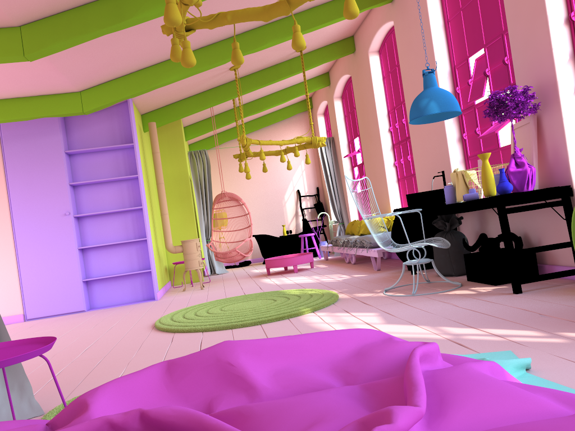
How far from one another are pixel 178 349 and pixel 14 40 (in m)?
3.15

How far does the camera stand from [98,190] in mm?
7475

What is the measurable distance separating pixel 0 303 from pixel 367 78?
6.79m

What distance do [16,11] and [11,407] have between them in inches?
135

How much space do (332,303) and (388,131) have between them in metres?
4.61

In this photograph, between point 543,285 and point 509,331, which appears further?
point 543,285

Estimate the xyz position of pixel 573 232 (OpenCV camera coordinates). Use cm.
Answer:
(226, 9, 393)

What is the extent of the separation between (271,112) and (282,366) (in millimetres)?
12050

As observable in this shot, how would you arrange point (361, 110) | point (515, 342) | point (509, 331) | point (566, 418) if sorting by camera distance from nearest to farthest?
point (566, 418)
point (515, 342)
point (509, 331)
point (361, 110)

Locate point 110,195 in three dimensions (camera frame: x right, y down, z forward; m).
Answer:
(-2.66, -0.40, 7.50)

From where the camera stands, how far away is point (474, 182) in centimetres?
528

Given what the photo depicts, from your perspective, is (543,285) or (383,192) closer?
(543,285)

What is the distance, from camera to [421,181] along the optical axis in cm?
712

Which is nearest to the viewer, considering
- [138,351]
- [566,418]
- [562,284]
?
[566,418]

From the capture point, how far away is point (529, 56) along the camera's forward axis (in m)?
4.50

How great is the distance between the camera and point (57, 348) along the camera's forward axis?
455 cm

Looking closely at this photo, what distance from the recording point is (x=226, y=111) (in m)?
10.8

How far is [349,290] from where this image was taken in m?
5.54

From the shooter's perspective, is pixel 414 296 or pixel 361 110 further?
pixel 361 110

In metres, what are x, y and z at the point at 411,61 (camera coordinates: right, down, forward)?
(1.72, -2.22, 6.90)

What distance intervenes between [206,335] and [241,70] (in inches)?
218

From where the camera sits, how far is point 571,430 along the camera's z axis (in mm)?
802

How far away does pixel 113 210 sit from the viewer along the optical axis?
728cm
